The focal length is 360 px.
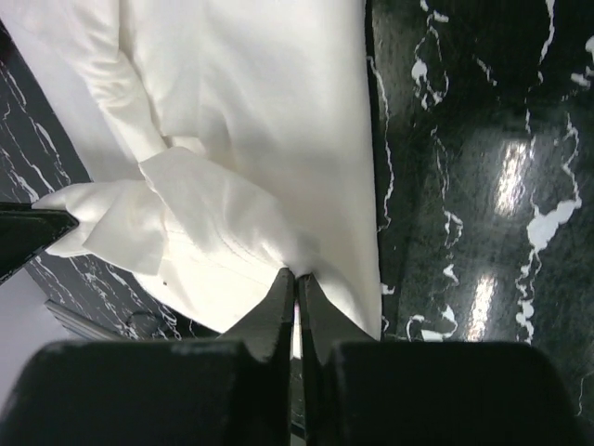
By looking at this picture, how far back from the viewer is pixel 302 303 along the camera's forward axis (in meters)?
0.10

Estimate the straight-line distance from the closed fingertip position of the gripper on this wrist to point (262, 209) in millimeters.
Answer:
37

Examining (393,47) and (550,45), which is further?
(393,47)

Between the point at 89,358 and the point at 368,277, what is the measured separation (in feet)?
0.62

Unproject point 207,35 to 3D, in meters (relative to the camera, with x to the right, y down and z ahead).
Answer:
(-0.043, -0.089, 0.167)

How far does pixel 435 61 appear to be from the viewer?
0.446 feet

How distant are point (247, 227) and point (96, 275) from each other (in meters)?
0.40

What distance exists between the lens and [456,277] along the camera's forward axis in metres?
0.19

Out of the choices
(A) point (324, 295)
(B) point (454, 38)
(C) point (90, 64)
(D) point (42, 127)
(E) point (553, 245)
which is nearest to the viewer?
(A) point (324, 295)

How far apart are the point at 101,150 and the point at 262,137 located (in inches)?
5.69

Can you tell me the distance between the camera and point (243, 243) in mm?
160

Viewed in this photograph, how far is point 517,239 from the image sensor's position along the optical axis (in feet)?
0.54

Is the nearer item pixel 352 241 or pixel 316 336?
pixel 316 336

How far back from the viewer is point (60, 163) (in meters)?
0.33

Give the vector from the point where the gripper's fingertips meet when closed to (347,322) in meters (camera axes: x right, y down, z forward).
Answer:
(0.013, 0.004, -0.061)

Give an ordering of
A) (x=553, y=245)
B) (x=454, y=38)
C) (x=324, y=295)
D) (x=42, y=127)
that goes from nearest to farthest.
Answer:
1. (x=324, y=295)
2. (x=454, y=38)
3. (x=553, y=245)
4. (x=42, y=127)

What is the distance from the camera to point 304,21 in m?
0.14

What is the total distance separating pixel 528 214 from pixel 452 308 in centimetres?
7.5

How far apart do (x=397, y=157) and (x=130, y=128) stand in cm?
15.3

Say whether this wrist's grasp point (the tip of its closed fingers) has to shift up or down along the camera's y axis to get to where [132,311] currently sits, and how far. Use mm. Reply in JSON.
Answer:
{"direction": "down", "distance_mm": 96}

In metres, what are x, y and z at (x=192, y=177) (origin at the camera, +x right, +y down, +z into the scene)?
(-0.055, -0.025, 0.184)

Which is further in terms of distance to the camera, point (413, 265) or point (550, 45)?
point (413, 265)

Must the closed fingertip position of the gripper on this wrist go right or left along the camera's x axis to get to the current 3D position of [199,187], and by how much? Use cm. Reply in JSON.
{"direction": "left", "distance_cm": 4.8}

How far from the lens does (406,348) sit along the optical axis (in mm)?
34

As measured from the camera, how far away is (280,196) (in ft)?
0.67

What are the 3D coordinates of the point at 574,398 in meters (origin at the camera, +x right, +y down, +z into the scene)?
(0.156, 0.097, 0.205)

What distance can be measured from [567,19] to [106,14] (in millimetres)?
197
